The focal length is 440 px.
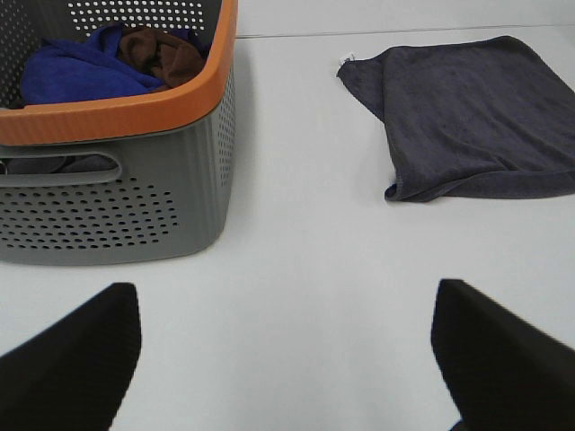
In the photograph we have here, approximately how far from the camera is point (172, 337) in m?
0.370

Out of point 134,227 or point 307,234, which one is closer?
point 134,227

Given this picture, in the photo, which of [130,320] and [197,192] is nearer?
[130,320]

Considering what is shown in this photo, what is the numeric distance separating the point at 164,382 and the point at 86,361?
28.4 cm

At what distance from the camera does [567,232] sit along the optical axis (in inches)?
17.80

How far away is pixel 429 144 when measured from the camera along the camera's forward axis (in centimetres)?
52.4

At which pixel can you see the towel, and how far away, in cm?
(472, 118), 56.7 cm

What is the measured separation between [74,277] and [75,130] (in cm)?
18.5

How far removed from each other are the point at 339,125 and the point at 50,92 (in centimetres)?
32.9

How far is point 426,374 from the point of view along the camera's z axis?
0.353 metres

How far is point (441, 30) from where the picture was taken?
2.393ft

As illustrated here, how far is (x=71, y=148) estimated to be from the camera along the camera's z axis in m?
0.291

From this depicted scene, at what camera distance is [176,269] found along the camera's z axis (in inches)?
16.28

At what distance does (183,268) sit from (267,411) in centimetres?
14.8

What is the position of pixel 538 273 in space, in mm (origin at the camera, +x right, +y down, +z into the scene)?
(236, 72, 418)

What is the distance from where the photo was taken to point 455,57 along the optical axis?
66.9cm

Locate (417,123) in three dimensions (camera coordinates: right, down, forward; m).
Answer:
(0.163, -0.090, 0.551)

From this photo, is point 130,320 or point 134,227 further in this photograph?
point 134,227
